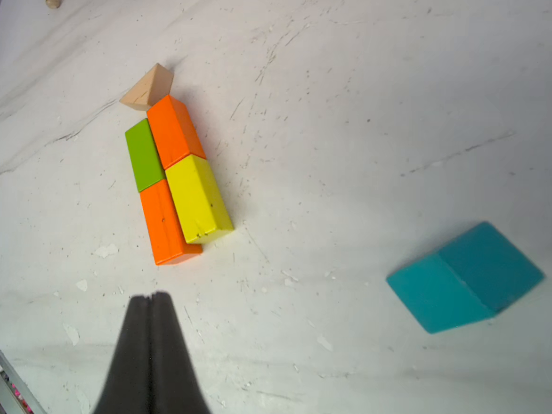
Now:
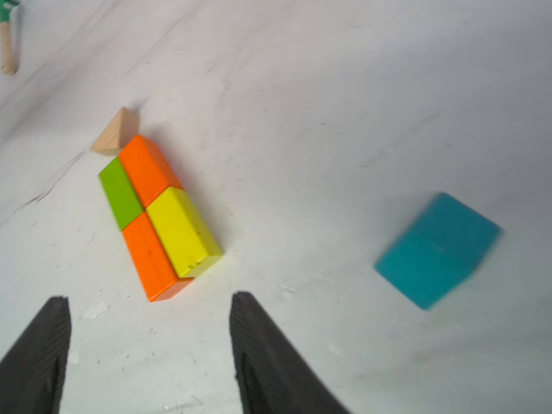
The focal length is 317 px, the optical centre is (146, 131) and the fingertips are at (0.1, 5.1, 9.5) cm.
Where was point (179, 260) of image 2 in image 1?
[188, 228]
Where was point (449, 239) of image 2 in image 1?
[476, 272]
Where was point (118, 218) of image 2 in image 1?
[137, 176]
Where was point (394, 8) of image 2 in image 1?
out of view
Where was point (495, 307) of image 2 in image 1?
[508, 349]
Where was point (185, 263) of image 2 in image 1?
[194, 231]
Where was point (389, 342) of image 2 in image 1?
[382, 352]
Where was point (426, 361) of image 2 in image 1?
[417, 379]
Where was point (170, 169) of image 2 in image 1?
[196, 135]
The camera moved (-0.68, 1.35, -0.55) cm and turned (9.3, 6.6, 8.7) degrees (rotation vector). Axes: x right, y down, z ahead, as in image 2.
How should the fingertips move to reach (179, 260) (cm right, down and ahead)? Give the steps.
Same point in image 1: (188, 228)
Lens distortion: small, but non-square pixels can throw off triangulation
Depth by eye ~ 24.1 cm
Right of the camera ~ 2.5 cm
Down from the camera ~ 9.2 cm
Offset = (right, down, depth) - fingertips = (2.5, 9.2, 24.1) - (0.1, 5.1, 9.5) = (2.4, 4.1, 14.6) cm
Is that point where the fingertips would close? no
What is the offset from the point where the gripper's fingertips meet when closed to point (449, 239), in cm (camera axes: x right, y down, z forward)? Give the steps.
Same point in image 1: (476, 272)
Lens distortion: small
Without the rotation = (476, 272) rotated by (-9.3, -6.6, -8.7) degrees = (447, 270)
Shift in y = 270 - 239 = 31 px
Pixels from centre = 270 - 131 = 139 px
Depth = (focal length * move down - pixels from centre * move ahead) / shift = (317 * 1.35 - 139 * (-0.55)) / 31 = (427.95 - (-76.45)) / 31 = 504.4 / 31 = 16.3 cm
Right of the camera ~ 15.6 cm
Down from the camera ~ 5.2 cm
Offset = (right, down, depth) - fingertips = (15.6, 5.2, 16.3) - (0.1, 5.1, 9.5) = (15.5, 0.1, 6.8) cm
Is that point where the fingertips would close? no
